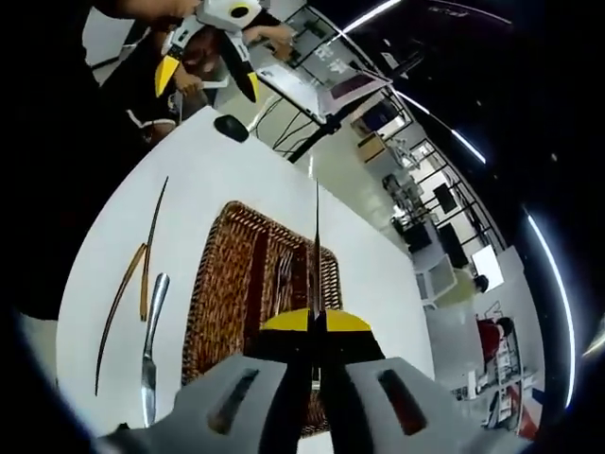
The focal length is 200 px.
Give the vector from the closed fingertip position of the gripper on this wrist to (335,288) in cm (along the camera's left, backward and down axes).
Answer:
(-3.2, -25.3, 7.8)

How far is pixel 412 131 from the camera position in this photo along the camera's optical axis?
4663 millimetres

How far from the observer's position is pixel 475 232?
355.4 cm

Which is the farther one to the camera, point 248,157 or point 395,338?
point 395,338

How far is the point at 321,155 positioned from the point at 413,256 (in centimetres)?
251.2

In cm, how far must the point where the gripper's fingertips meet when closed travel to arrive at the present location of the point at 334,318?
3.2

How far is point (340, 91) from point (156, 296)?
0.75m

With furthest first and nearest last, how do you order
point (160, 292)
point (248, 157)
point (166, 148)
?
point (248, 157) > point (166, 148) > point (160, 292)

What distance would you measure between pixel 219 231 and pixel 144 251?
0.12 m

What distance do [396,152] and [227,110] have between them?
4393 millimetres

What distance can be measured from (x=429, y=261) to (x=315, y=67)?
18.811 ft

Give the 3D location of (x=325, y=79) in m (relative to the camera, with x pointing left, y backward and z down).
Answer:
(-0.351, -4.755, -4.133)

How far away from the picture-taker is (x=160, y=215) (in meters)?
0.24

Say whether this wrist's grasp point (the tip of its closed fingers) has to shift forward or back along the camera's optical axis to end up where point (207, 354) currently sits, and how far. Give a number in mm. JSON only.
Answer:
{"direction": "forward", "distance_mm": 59}

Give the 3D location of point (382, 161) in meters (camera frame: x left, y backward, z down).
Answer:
(-1.683, -4.540, -1.482)

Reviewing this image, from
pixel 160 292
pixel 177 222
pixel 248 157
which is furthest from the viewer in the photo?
pixel 248 157

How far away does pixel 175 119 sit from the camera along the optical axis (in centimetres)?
57.0

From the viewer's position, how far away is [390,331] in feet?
1.73

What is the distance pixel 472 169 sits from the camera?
12.140 ft

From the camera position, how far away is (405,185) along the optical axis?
183.71 inches

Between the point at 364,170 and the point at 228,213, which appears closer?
the point at 228,213

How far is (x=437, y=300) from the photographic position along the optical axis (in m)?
1.57

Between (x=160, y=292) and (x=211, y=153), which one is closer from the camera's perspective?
(x=160, y=292)

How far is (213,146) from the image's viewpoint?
0.39 m

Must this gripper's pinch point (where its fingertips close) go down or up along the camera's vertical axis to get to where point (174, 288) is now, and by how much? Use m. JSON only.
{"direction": "down", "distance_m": 0.034}

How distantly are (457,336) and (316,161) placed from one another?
2520 mm

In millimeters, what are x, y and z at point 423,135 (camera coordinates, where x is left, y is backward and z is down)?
(-2998, -4523, -2359)
